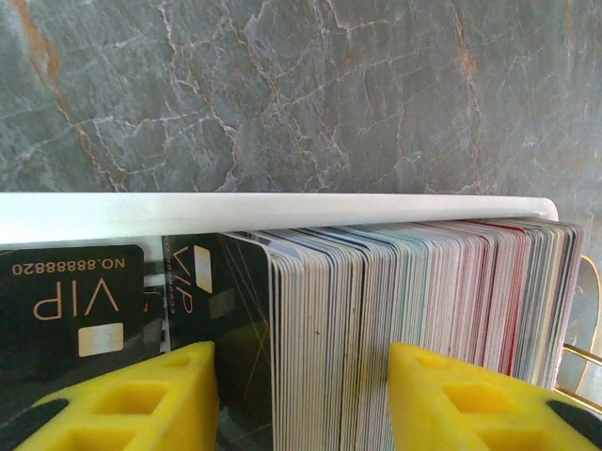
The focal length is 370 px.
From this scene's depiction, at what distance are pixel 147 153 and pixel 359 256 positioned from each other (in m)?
0.068

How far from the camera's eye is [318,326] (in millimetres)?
77

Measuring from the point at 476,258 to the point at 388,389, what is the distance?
0.147ft

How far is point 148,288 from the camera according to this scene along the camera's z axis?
108mm

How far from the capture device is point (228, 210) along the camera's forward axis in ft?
0.256

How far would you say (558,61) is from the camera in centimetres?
21.9

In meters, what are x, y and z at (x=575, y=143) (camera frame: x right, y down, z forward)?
(0.188, -0.055, 0.252)

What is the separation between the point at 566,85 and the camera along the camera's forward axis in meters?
0.231

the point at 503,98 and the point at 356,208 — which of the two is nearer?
the point at 356,208

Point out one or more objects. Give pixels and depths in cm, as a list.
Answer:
- black VIP card (76, 301): 9.7 cm
- white tray (283, 208): 8.5 cm

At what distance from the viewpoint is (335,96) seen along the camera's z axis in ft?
0.448

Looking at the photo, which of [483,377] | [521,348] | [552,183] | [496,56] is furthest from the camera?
[552,183]

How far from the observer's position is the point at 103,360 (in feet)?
0.339

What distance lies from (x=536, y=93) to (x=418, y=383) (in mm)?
211

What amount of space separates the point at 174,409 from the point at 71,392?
0.067 ft

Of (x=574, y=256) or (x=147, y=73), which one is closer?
(x=147, y=73)

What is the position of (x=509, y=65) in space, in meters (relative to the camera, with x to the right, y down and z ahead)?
(0.109, -0.083, 0.193)

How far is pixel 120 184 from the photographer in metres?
0.103
